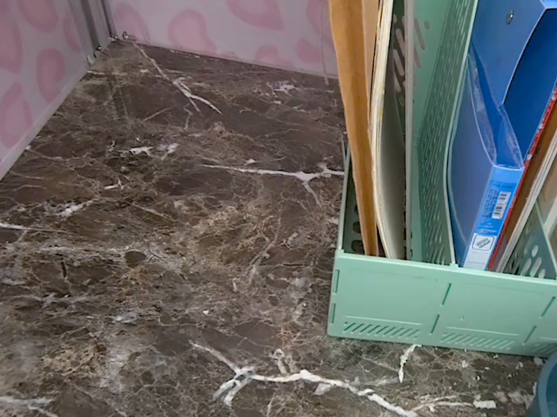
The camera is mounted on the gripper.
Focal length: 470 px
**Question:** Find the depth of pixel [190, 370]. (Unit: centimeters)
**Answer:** 35.8 cm

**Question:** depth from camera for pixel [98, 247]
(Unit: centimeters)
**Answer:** 44.6 cm

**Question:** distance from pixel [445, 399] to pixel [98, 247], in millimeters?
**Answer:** 309 mm

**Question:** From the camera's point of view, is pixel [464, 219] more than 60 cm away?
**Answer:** no

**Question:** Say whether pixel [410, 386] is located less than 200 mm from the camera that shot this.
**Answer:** no

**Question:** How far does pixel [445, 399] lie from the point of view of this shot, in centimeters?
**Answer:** 32.6 cm

